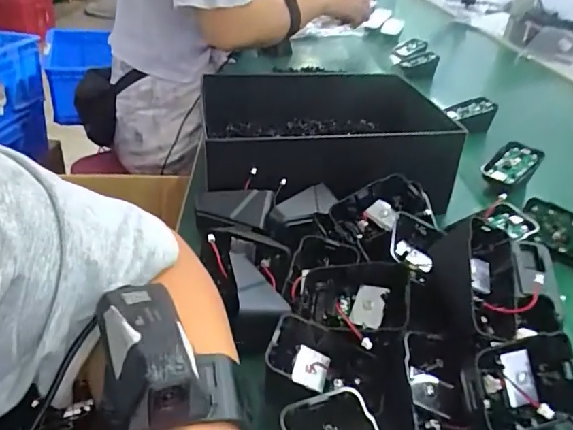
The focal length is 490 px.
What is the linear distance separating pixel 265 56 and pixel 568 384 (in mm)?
765

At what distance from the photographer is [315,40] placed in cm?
112.0

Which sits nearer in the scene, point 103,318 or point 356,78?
point 103,318

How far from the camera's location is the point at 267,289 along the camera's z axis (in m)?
0.32

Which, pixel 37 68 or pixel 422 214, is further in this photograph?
pixel 37 68

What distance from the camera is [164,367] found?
172 millimetres

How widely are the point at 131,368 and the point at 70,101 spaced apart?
1105mm

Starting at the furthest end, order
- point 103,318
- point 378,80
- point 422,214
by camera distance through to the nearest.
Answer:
1. point 378,80
2. point 422,214
3. point 103,318

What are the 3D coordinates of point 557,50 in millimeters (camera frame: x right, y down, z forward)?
(665, -405, 1193)

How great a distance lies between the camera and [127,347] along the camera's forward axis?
184 mm

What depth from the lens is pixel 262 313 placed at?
301mm

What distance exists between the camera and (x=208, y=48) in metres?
0.88

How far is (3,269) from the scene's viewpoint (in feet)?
0.55

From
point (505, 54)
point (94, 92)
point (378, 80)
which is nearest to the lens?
point (378, 80)

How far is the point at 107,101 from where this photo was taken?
969 millimetres

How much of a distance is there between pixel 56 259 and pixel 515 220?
348mm

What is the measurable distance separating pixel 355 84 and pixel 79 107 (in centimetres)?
74.9

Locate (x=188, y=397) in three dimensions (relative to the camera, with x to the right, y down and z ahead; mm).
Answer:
(-35, 66, 175)

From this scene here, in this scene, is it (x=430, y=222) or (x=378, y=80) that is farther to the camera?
(x=378, y=80)

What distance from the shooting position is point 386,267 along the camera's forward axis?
0.986ft

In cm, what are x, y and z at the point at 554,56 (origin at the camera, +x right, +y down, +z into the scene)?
(65.8, -39.0, 119.4)

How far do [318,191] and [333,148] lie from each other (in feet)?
0.13

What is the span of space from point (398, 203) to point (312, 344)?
5.80 inches
